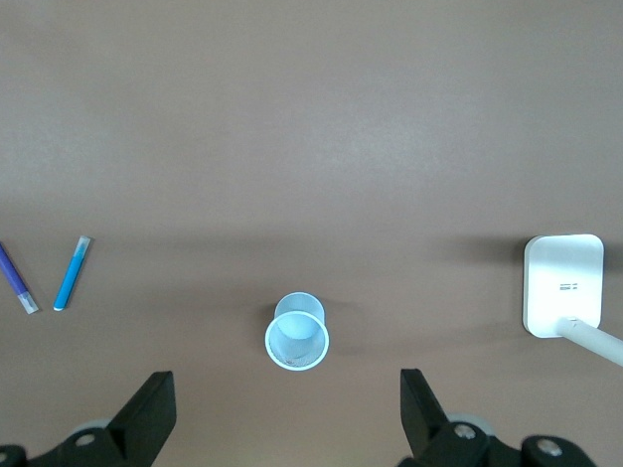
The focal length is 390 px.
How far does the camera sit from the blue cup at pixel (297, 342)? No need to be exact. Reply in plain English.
Depth: 603 mm.
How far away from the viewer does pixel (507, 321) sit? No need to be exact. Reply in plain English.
I'd say 634 mm.
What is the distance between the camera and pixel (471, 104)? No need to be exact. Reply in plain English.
It's roughly 590 mm from the lens.
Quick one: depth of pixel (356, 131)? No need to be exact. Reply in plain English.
Maybe 597 mm.
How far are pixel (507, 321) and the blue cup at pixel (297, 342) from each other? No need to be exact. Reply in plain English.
351 mm
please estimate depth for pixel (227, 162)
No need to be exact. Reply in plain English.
The camera is 606 mm from pixel (227, 162).
